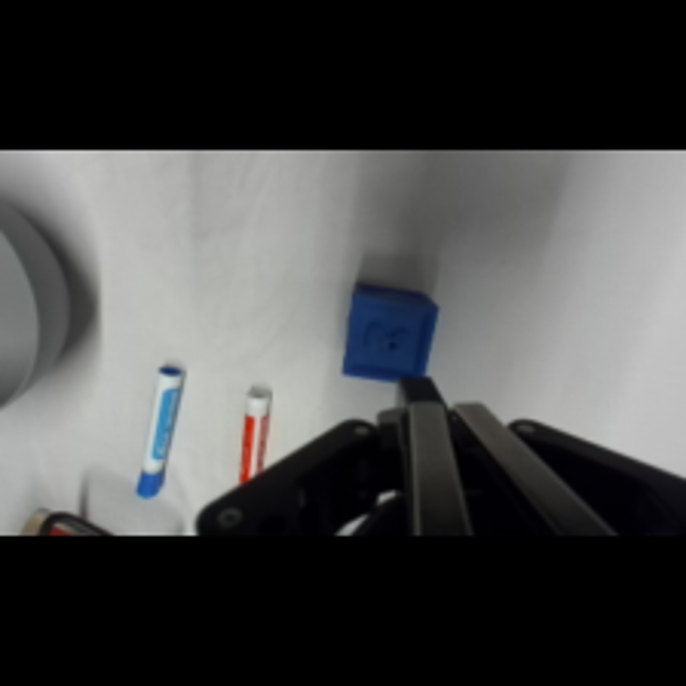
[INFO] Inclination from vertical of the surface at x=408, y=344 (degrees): 89
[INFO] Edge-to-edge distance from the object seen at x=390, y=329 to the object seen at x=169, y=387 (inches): 5.3
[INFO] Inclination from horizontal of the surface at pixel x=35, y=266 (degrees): 73
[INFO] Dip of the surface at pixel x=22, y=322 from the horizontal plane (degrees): 1
